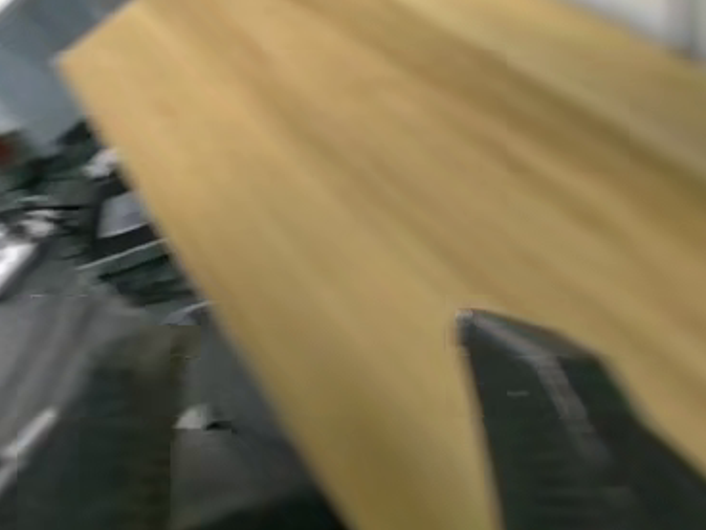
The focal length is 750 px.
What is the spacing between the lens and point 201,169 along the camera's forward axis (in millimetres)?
504

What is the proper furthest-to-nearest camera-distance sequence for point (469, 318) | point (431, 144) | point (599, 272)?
point (431, 144) → point (599, 272) → point (469, 318)

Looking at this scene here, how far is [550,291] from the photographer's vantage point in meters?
0.369

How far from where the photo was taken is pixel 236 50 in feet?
1.893

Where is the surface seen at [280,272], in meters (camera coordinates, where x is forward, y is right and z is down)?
(0.428, -0.042, 0.005)

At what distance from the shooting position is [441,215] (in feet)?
1.365

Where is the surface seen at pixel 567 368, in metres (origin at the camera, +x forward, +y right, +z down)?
(0.081, 0.022, 0.011)

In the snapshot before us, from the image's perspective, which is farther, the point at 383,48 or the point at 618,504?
the point at 383,48

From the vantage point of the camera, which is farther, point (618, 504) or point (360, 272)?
point (360, 272)

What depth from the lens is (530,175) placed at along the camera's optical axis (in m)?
0.415

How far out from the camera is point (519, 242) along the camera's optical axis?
391 millimetres

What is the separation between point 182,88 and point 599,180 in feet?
1.060

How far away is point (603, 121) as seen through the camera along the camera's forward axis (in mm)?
420

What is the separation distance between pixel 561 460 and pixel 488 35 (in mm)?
454

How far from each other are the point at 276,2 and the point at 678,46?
0.988 feet

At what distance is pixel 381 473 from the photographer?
34.2 cm

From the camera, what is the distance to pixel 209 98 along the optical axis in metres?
0.552

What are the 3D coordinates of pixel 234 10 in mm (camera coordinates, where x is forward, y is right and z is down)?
(614, -99, -211)

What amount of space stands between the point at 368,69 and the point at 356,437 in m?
0.263

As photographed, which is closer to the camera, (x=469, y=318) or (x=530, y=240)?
(x=469, y=318)

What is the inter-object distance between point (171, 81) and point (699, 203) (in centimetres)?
38.9

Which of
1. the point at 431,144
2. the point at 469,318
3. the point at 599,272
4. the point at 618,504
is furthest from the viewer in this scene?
the point at 431,144

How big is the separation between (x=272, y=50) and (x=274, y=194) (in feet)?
0.490
